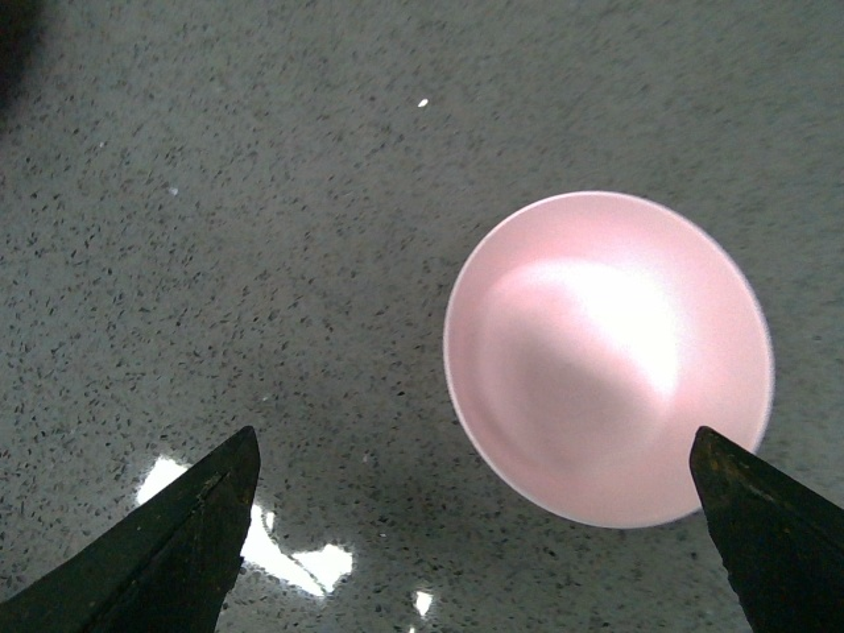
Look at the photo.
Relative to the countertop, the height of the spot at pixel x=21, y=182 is 0 millimeters.
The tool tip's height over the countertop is 111 millimeters.
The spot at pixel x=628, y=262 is 22 millimeters above the countertop.
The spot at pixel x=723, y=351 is 29 millimeters above the countertop.
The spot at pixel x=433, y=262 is 0 millimeters above the countertop.
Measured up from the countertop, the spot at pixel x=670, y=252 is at 35 millimeters.
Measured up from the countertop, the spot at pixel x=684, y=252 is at 38 millimeters.
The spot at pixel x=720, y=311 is 33 millimeters above the countertop.
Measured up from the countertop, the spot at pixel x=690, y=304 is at 25 millimeters.
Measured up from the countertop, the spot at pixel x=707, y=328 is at 26 millimeters.
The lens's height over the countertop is 213 millimeters.
